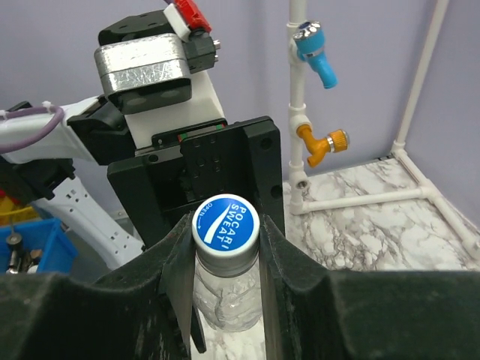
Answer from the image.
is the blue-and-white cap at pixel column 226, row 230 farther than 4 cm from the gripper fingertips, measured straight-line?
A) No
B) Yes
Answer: A
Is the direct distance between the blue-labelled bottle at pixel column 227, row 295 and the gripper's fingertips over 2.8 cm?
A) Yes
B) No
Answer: A
